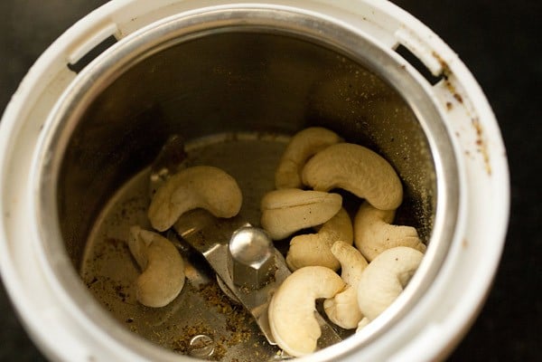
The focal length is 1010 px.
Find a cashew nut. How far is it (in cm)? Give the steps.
Pixel: (355, 175)
Endpoints: (309, 159), (402, 190)
Apparent size = sqrt((402 - 309)^2 + (190 - 159)^2) = 98 px
Physical size: about 2.5 cm
Depth = focal length * physical size / apparent size = 1010 * 2.5 / 98 = 25.8 cm
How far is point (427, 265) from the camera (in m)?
0.218
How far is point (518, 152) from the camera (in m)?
0.311
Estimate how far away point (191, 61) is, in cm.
25.9
